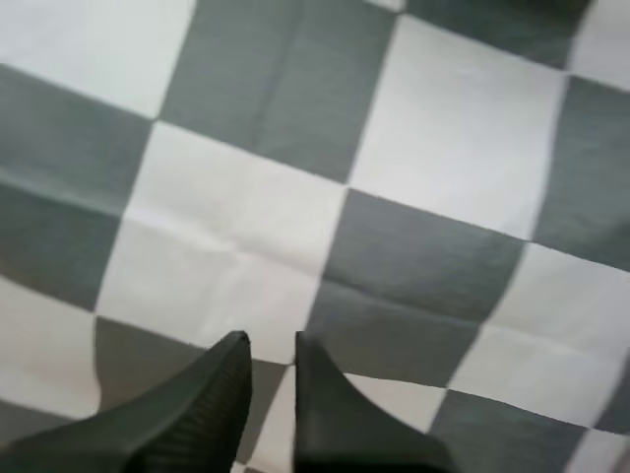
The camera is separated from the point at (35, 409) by 36.1cm.
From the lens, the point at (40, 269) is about 29.6cm away.
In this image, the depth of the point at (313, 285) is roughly 30.7cm.
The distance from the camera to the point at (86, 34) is 27.0cm.
